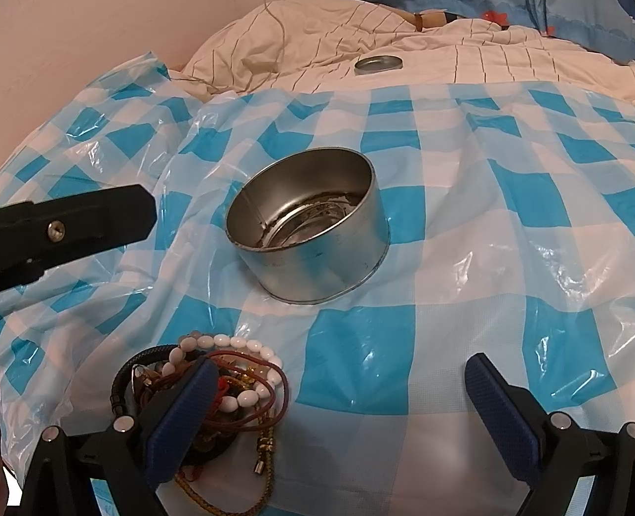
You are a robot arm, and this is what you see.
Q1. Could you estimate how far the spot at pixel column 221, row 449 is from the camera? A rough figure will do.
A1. 11 cm

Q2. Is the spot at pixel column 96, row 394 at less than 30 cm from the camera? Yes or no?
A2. yes

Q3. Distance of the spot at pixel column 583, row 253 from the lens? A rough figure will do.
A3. 12 cm

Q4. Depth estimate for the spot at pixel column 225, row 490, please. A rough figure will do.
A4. 10 cm

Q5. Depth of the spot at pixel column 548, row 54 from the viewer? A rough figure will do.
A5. 38 cm

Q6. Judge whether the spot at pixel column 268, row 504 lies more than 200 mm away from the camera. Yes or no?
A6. no

